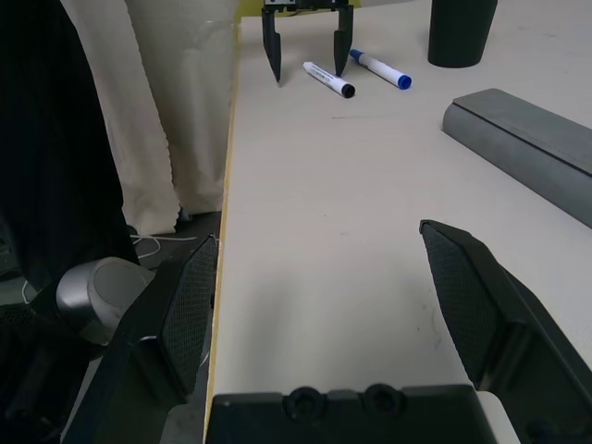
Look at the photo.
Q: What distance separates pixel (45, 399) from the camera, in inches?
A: 13.1 in
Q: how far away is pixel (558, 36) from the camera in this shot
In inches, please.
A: 18.7 in
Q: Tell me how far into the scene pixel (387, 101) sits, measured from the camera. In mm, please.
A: 383 mm
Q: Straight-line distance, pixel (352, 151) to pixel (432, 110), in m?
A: 0.106 m
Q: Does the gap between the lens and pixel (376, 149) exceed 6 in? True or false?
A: True
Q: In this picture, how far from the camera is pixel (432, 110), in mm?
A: 357 mm
